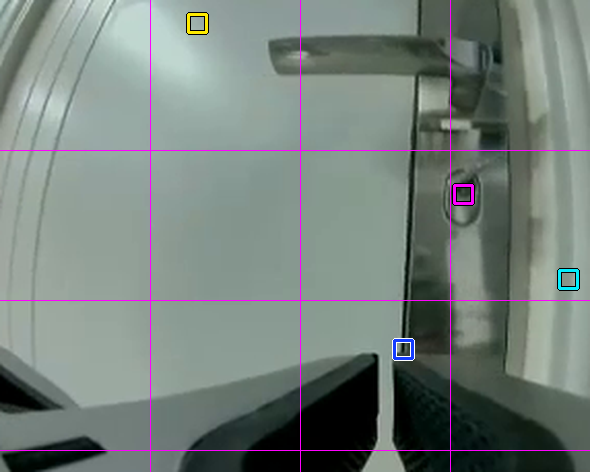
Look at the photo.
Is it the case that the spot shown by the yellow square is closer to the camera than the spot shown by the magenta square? no
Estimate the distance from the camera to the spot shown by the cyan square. 13.2 cm
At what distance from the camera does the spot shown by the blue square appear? 19.3 cm
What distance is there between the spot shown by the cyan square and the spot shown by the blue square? 11.2 cm
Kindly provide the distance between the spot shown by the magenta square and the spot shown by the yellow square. 32.4 cm
